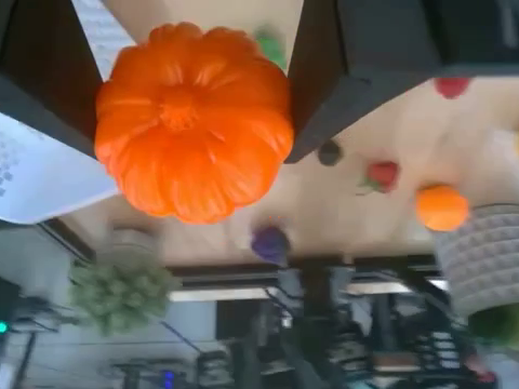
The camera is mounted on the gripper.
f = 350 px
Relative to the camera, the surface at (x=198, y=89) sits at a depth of eight centimetres.
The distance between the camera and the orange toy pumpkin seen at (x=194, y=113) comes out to eight centimetres.
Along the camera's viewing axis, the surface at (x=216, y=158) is eight centimetres out.
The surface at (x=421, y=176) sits forty-two centimetres from the camera.
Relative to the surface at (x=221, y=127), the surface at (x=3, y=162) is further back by twenty-three centimetres.
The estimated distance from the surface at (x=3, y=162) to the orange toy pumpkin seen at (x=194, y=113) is thirty-three centimetres.
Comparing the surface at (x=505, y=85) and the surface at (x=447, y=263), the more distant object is the surface at (x=447, y=263).
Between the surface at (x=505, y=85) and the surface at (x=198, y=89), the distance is thirty-three centimetres.
